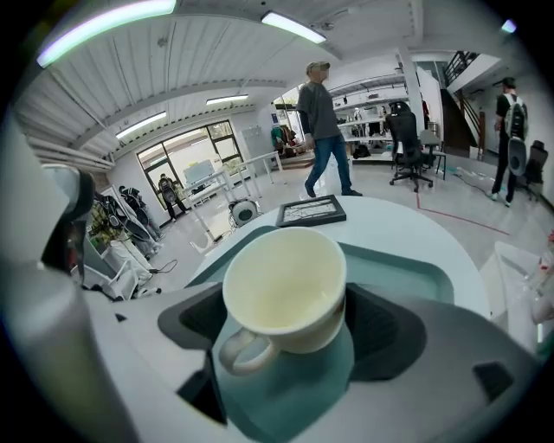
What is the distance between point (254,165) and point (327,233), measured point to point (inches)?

roughly 182.1 inches

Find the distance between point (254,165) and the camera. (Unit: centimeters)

roughly 431.1 centimeters

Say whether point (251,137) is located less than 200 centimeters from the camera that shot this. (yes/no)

no

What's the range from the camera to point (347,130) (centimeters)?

roughly 249.5 centimeters

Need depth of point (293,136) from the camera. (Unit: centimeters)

roughly 487.2 centimeters

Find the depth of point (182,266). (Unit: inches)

roughly 56.6 inches

